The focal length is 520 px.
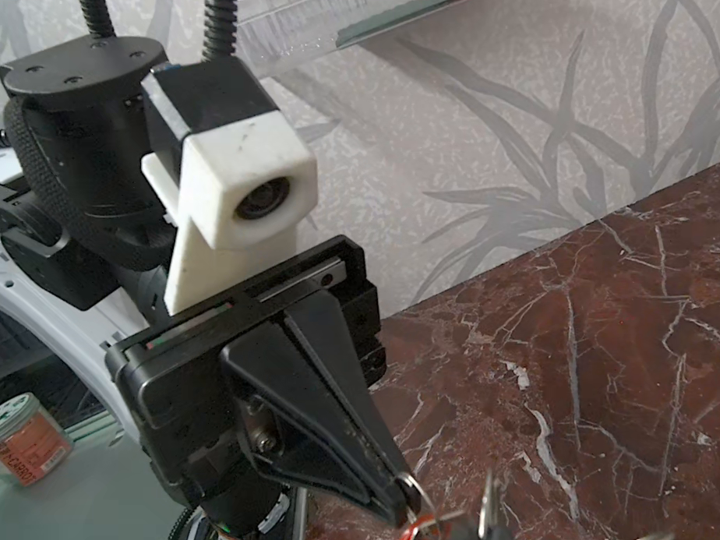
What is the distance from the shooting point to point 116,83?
0.225 meters

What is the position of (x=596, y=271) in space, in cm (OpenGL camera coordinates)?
(28.9, -0.3, -59.8)

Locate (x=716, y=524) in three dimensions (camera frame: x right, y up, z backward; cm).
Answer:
(24.2, -16.3, -32.1)

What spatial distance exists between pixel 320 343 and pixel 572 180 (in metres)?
0.661

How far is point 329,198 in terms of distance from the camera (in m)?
0.765

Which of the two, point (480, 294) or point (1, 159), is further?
point (480, 294)

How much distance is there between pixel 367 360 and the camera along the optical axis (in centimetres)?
25.6

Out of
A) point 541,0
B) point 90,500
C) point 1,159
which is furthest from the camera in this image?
point 90,500

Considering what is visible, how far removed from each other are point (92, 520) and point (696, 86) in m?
0.945

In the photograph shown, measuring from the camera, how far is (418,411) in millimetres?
563

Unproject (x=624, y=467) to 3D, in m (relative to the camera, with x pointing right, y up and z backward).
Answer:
(0.209, -0.148, -0.388)

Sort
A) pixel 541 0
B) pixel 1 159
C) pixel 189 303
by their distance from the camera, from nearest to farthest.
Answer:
pixel 189 303 → pixel 1 159 → pixel 541 0

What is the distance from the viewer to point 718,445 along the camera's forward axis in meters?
0.360

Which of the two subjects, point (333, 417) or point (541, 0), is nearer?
point (333, 417)

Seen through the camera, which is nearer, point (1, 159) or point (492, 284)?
point (1, 159)

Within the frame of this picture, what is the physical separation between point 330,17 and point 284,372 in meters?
0.472

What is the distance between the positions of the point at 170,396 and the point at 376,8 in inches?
19.04

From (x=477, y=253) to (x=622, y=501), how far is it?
0.468m

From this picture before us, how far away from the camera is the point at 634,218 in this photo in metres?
0.646

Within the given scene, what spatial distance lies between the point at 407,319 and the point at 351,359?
0.528 m

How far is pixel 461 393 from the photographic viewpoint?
0.553m

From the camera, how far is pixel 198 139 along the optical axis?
0.156 meters

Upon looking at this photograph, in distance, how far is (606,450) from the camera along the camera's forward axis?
0.409 m
